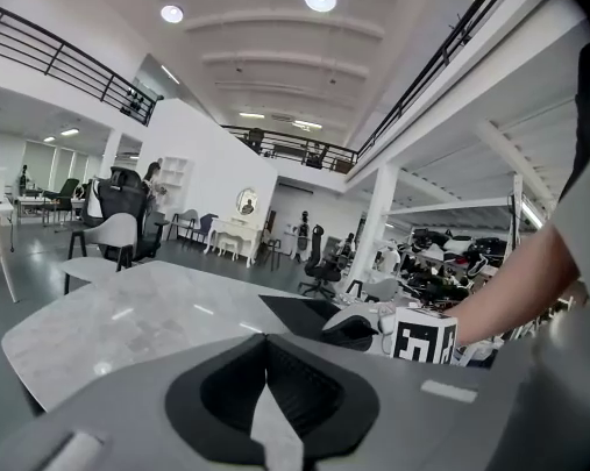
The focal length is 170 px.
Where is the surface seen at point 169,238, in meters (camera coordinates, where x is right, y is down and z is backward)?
(-2.889, 0.044, -3.436)

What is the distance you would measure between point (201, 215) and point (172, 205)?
0.775m

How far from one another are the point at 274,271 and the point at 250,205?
5.045ft

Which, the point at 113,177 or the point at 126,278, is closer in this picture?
the point at 126,278

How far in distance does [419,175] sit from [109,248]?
4.799m

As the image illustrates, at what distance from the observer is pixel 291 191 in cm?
517.3

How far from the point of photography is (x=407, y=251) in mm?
1733

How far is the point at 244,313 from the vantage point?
1.594ft

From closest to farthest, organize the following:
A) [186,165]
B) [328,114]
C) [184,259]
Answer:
[184,259] → [186,165] → [328,114]

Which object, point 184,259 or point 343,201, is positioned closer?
point 184,259

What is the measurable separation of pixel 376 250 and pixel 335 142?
275.05 inches

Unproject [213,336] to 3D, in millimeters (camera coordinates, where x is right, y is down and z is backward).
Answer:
(-181, 234, -337)

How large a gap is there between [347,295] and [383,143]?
2435 millimetres

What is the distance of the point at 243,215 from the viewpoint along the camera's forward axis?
3761 mm

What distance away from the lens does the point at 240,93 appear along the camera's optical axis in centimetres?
624.9

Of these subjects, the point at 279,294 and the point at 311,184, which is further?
the point at 311,184

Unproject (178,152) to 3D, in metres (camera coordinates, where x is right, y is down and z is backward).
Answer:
(-2.792, -2.128, -3.578)

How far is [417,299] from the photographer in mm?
1391

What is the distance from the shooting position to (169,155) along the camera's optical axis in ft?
11.682

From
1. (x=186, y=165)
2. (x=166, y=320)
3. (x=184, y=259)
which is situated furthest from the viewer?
(x=186, y=165)

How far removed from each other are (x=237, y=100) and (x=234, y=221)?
6784 millimetres

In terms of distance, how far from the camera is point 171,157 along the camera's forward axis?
3428 mm

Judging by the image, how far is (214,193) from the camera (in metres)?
3.717
